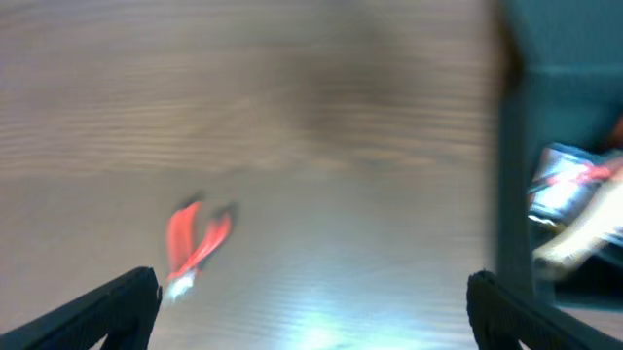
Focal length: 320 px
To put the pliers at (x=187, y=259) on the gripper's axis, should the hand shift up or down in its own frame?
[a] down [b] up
a
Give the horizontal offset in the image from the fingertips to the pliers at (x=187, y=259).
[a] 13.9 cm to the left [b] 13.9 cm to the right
a
